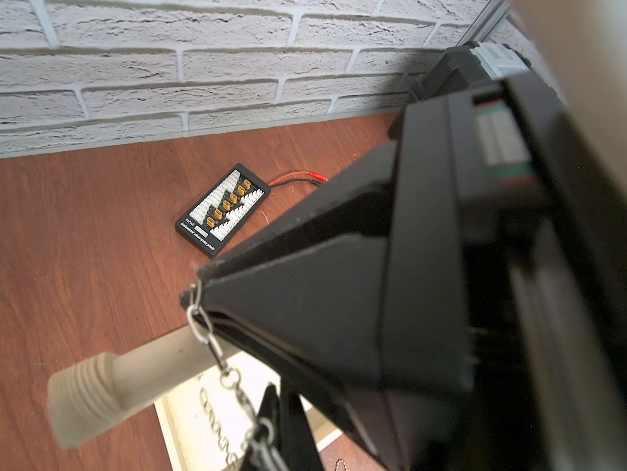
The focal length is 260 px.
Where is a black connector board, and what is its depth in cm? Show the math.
Pixel: (224, 208)
Edges: (191, 243), (254, 174)
Size in pixels = sqrt((254 - 191)^2 + (243 - 174)^2) = 93 px
Actual size ≈ 14.2 cm
Distance from the camera = focal length * actual size / size in pixels = 260 * 14.2 / 93 = 39.7 cm
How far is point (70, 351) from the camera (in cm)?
29.1
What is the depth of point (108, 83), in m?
0.365
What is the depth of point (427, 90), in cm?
47.1
